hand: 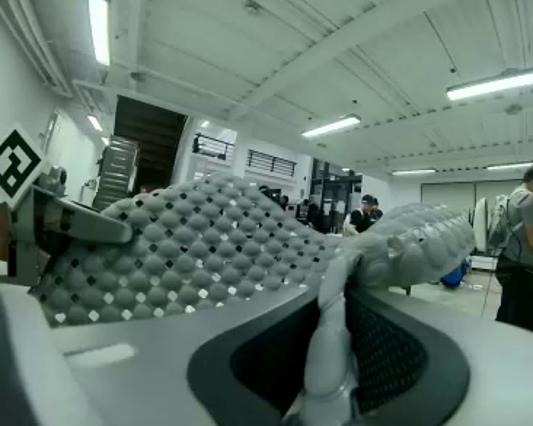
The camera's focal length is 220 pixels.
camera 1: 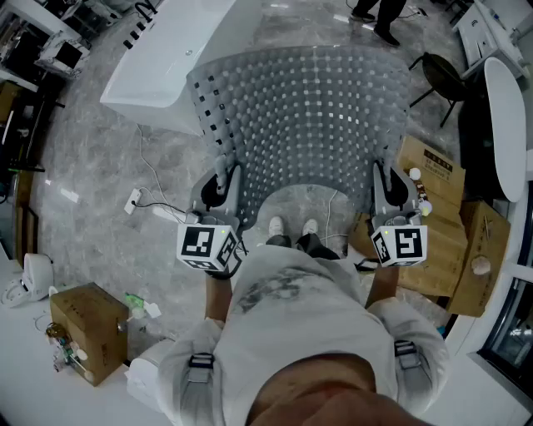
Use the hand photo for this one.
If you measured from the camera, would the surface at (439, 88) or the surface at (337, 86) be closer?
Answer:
The surface at (439, 88)
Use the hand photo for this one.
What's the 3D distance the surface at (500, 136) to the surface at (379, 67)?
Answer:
246 centimetres
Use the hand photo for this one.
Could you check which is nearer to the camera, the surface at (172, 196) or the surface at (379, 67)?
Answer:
The surface at (172, 196)
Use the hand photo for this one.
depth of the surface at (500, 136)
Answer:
205 centimetres
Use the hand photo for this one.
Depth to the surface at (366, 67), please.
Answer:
184 centimetres
